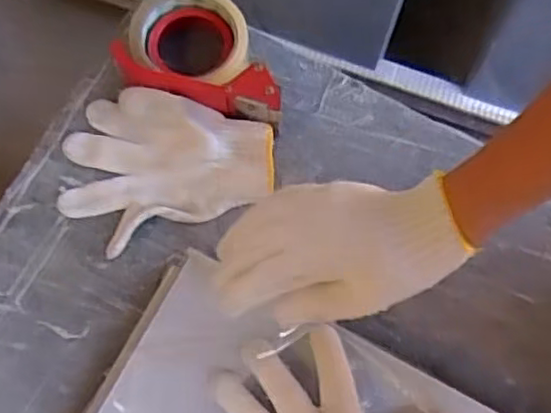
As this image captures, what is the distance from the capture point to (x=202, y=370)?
488 millimetres

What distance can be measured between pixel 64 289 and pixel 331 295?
24.3 cm

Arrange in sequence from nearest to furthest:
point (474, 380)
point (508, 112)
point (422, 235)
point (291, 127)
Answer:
1. point (422, 235)
2. point (474, 380)
3. point (291, 127)
4. point (508, 112)

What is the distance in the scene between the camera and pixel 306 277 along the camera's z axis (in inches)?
16.56

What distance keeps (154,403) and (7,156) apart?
947mm

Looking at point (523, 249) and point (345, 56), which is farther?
point (345, 56)

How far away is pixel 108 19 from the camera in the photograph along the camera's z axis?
1352 millimetres

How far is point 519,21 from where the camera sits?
0.89 m

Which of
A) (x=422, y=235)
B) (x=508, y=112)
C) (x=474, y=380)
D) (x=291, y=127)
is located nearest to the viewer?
(x=422, y=235)

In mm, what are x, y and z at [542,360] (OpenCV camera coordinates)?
(216, 124, 539)

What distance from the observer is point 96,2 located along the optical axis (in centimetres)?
132.9

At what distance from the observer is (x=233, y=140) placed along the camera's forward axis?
21.89 inches

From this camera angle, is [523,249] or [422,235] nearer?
[422,235]

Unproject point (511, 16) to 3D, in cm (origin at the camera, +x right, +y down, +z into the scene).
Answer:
(31.3, -25.2, 89.3)

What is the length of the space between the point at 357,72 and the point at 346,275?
78.4 cm

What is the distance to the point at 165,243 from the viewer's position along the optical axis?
560mm

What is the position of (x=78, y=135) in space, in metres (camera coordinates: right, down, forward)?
(-0.170, -0.061, 0.579)

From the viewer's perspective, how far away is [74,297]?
1.790 feet

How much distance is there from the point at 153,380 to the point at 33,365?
4.46 inches

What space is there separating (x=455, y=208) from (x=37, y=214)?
1.139 feet

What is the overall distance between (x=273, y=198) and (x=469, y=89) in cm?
76.1

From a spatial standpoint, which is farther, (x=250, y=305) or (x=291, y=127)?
(x=291, y=127)

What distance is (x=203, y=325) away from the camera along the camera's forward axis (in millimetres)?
494
